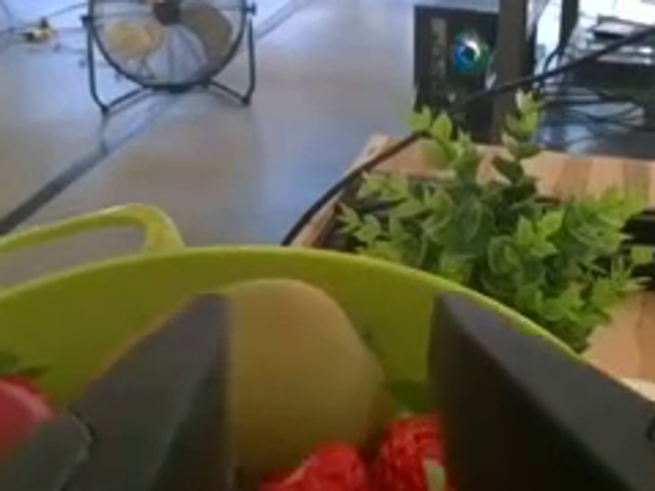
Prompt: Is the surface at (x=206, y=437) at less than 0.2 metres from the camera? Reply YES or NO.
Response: YES

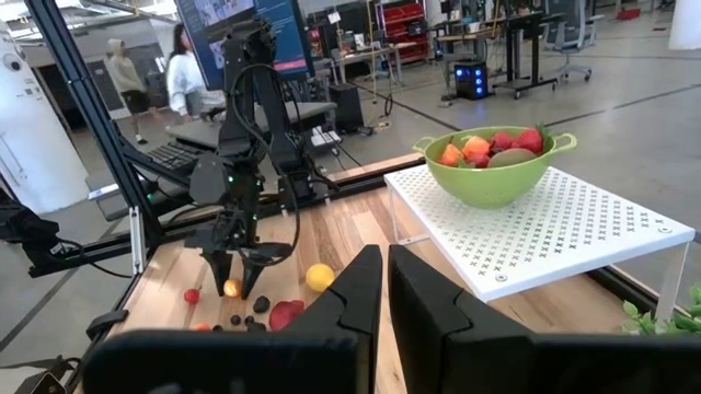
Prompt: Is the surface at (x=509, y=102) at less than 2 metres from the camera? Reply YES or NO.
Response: NO

